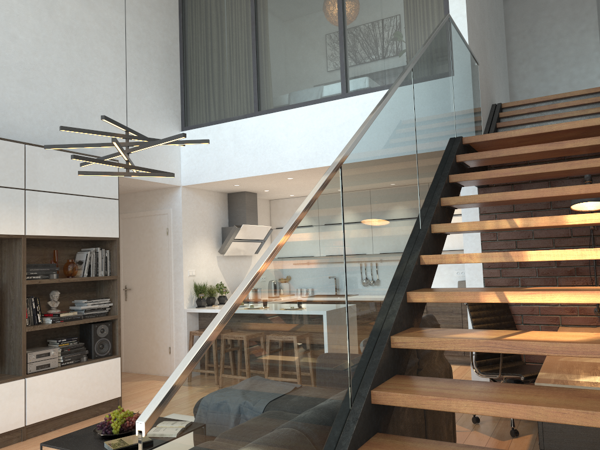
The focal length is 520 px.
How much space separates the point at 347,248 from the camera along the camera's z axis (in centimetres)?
203

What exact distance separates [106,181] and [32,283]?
1.23 m

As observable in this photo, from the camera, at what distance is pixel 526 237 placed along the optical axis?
15.1 ft

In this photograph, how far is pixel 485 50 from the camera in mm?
5801

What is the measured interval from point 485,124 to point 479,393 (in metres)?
4.12

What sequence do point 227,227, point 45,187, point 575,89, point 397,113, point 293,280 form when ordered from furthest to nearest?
point 575,89, point 227,227, point 45,187, point 397,113, point 293,280

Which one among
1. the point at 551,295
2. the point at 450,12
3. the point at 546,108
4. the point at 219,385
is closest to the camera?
the point at 219,385

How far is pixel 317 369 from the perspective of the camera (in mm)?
1758

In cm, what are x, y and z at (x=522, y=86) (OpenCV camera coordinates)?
(364, -227, 849)

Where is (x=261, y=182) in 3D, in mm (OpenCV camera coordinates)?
(-485, -536, 6562)

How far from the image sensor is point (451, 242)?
6.97m

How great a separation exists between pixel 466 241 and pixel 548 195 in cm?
199

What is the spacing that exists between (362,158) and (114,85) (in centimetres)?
441

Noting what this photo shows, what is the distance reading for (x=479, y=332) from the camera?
2274mm

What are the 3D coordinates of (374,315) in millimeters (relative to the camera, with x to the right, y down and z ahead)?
(322, 390, 2239)

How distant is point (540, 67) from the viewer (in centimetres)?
838

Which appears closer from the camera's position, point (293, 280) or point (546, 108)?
point (293, 280)

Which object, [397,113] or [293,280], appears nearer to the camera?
[293,280]

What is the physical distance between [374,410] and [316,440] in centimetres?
42

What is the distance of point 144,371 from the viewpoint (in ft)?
22.2

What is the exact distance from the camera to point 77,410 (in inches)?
186

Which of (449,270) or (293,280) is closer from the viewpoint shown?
(293,280)

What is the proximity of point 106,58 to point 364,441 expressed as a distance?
5.15 m
